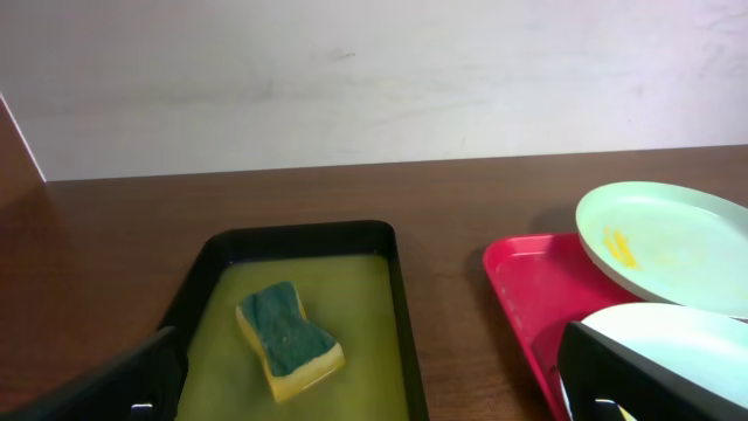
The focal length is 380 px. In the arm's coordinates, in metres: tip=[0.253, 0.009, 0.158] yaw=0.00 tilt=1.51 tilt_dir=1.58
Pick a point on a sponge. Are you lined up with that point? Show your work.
Sponge: pixel (299, 352)
Where the gripper would land, going straight down: below the image
Gap right in the image ≈ -0.058 m
Gap up in the image ≈ 0.115 m
Image right, in the arm's axes = (cos(yaw), sin(yaw)) = (cos(0.00), sin(0.00)) = (1.000, 0.000)
Image up, in the arm's axes = (-sin(yaw), cos(yaw)) = (0.000, 1.000)
Move = gap right × image right + gap up × image up = -0.058 × (1.000, 0.000) + 0.115 × (0.000, 1.000) = (-0.058, 0.115) m
Target = tip + move = (0.253, 0.009) + (-0.058, 0.115) = (0.195, 0.124) m
Distance to move = √((-0.058)² + 0.115²) = 0.129 m
Lined up (within 0.02 m)? 0.129 ≥ 0.02, so no
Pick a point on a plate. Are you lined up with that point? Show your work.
Plate: pixel (663, 233)
Where the gripper would land, going straight down: below the image
Gap right in the image ≈ 0.292 m
Gap up in the image ≈ 0.263 m
Image right, in the arm's axes = (cos(yaw), sin(yaw)) = (cos(0.00), sin(0.00)) = (1.000, 0.000)
Image up, in the arm's axes = (-sin(yaw), cos(yaw)) = (0.000, 1.000)
Move = gap right × image right + gap up × image up = 0.292 × (1.000, 0.000) + 0.263 × (0.000, 1.000) = (0.292, 0.263) m
Target = tip + move = (0.253, 0.009) + (0.292, 0.263) = (0.545, 0.272) m
Distance to move = √(0.292² + 0.263²) = 0.393 m
Lined up (within 0.02 m)? 0.393 ≥ 0.02, so no
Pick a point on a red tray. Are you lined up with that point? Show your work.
Red tray: pixel (552, 287)
Where the gripper would land, going straight down: below the image
Gap right in the image ≈ 0.157 m
Gap up in the image ≈ 0.205 m
Image right, in the arm's axes = (cos(yaw), sin(yaw)) = (cos(0.00), sin(0.00)) = (1.000, 0.000)
Image up, in the arm's axes = (-sin(yaw), cos(yaw)) = (0.000, 1.000)
Move = gap right × image right + gap up × image up = 0.157 × (1.000, 0.000) + 0.205 × (0.000, 1.000) = (0.157, 0.205) m
Target = tip + move = (0.253, 0.009) + (0.157, 0.205) = (0.410, 0.214) m
Distance to move = √(0.157² + 0.205²) = 0.258 m
Lined up (within 0.02 m)? 0.258 ≥ 0.02, so no
